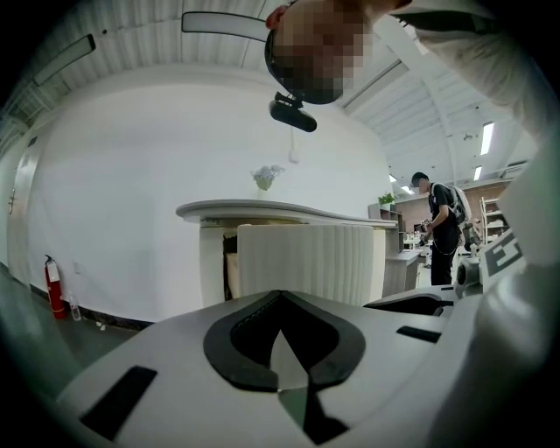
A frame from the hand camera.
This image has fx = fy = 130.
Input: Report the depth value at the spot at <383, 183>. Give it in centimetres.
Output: 170.6 centimetres
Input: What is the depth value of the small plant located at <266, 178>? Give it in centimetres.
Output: 68.3 centimetres
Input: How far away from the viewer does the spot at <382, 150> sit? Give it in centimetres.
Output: 191.8 centimetres
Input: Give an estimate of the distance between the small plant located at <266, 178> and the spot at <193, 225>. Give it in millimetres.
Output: 534 millimetres
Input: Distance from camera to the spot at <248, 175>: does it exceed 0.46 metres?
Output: Yes
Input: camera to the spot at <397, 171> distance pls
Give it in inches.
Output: 129.1 inches
